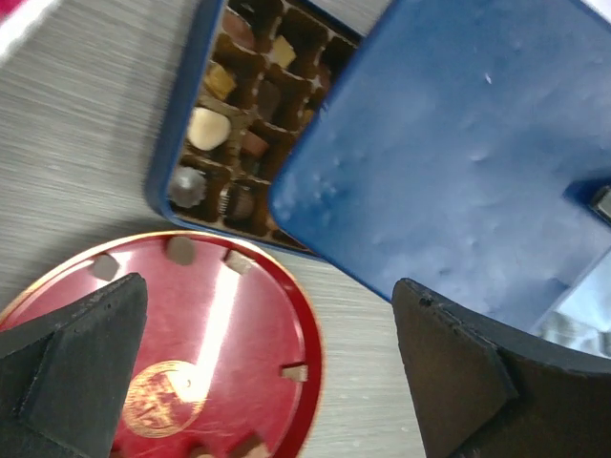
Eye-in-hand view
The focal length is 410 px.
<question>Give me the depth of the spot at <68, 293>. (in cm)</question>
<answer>28.9 cm</answer>
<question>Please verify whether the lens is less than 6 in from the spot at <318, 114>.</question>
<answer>nope</answer>
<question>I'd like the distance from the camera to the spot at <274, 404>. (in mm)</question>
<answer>408 mm</answer>
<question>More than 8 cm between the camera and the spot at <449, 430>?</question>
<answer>yep</answer>
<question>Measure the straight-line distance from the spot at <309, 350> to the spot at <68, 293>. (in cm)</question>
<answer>22.7 cm</answer>
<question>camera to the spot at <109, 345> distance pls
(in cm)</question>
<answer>11.0 cm</answer>
